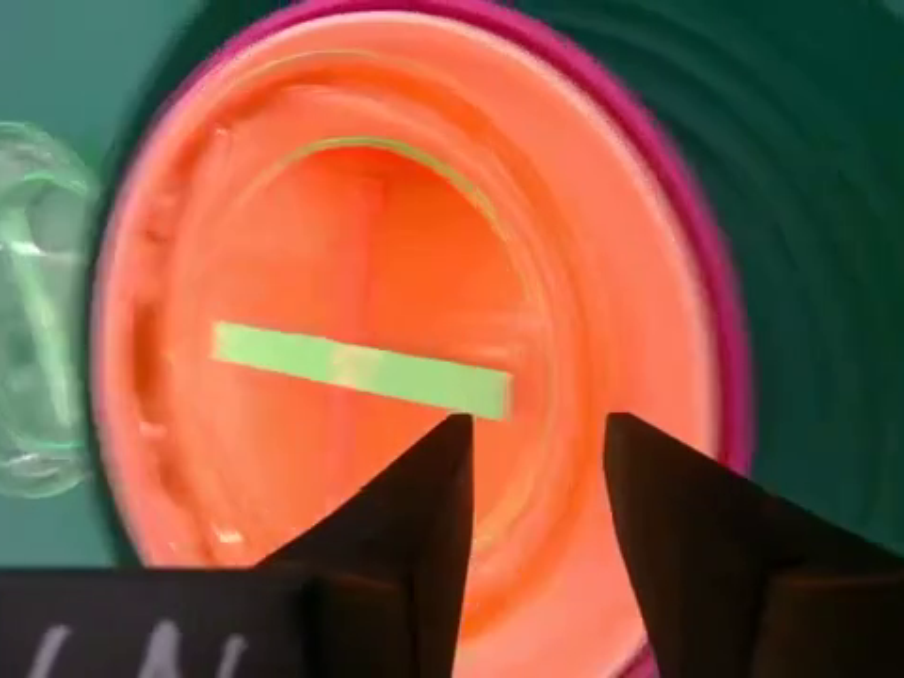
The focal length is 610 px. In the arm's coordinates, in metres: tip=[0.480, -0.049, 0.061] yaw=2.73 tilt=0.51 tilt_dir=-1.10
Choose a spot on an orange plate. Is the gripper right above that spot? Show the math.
Orange plate: at (390, 198)
Going straight down, the gripper lands at: (561, 438)
Gap right in the image ≈ -0.045 m
Gap up in the image ≈ 0.052 m
Image right, in the arm's axes = (cos(yaw), sin(yaw)) = (cos(2.73), sin(2.73)) = (-0.916, 0.400)
Image up, in the arm's axes = (-sin(yaw), cos(yaw)) = (-0.400, -0.916)
Move = gap right · image right + gap up · image up = -0.045 · (-0.916, 0.400) + 0.052 · (-0.400, -0.916) = (0.020, -0.066) m
New position = tip + move = (0.480, -0.049) + (0.020, -0.066) = (0.500, -0.115) m
Length of the move = √(0.020² + (-0.066)²) = 0.069 m
Lined up (within 0.02 m)? 0.069 ≥ 0.02, so no
